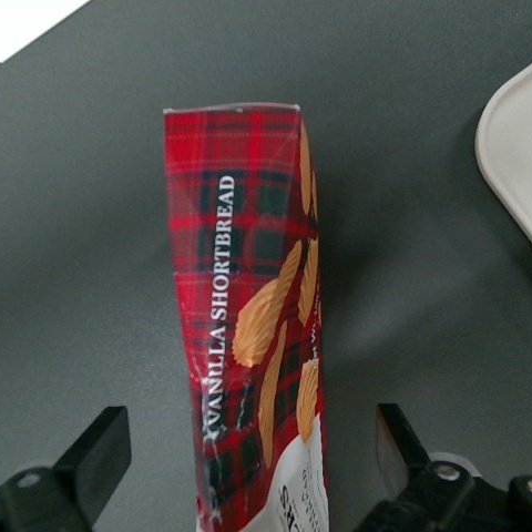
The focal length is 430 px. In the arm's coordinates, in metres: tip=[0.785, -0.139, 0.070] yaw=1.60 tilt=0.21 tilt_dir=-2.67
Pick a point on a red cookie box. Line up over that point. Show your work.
Red cookie box: at (245, 321)
Spot straight below the gripper: (249, 409)
Gap right in the picture ~ 0.007 m
Gap up in the picture ~ 0.037 m
Picture right, in the arm's axes = (cos(yaw), sin(yaw)) = (cos(1.60), sin(1.60)) = (-0.029, 1.000)
Picture up, in the arm's axes = (-sin(yaw), cos(yaw)) = (-1.000, -0.029)
Move = gap right * picture right + gap up * picture up = 0.007 * (-0.029, 1.000) + 0.037 * (-1.000, -0.029) = (-0.037, 0.006) m
Target = tip + move = (0.785, -0.139) + (-0.037, 0.006) = (0.748, -0.133) m
Length of the move = sqrt((-0.037)**2 + 0.006**2) = 0.037 m
Lined up before moving (within 0.02 m)? 0.037 >= 0.02, so no
